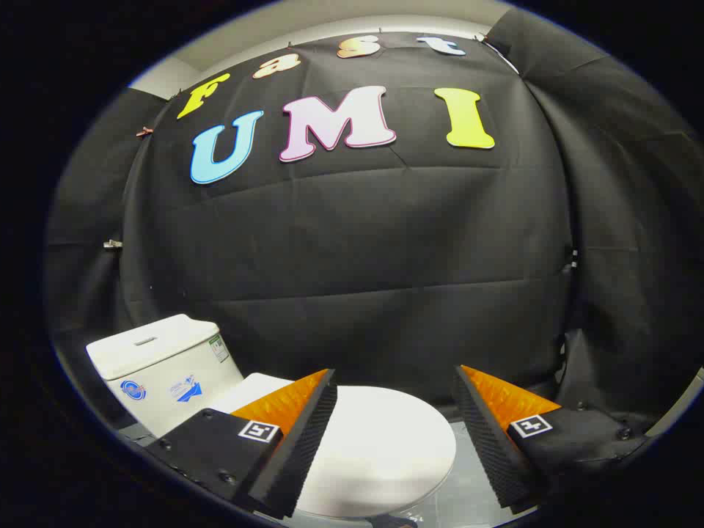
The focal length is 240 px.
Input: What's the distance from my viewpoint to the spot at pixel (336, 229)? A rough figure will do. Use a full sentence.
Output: From the viewpoint of this photo, the spot at pixel (336, 229) is 65 cm away.
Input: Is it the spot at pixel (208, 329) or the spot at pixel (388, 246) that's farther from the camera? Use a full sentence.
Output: In this photo, of the spot at pixel (208, 329) and the spot at pixel (388, 246), the more distant one is the spot at pixel (388, 246).
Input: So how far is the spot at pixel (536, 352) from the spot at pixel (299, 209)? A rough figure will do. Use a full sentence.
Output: As the crow flies, the spot at pixel (536, 352) to the spot at pixel (299, 209) is 101 cm.
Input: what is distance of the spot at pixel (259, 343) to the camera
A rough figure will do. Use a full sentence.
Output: Seen from the camera, the spot at pixel (259, 343) lies at a depth of 74 cm.
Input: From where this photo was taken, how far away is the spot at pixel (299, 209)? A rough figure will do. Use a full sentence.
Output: The spot at pixel (299, 209) has a depth from the camera of 66 cm.
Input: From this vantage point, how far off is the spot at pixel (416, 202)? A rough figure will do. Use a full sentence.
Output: From the lens, the spot at pixel (416, 202) is about 61 cm away.
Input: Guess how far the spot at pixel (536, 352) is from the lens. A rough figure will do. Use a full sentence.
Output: The estimated depth of the spot at pixel (536, 352) from the camera is 63 cm.
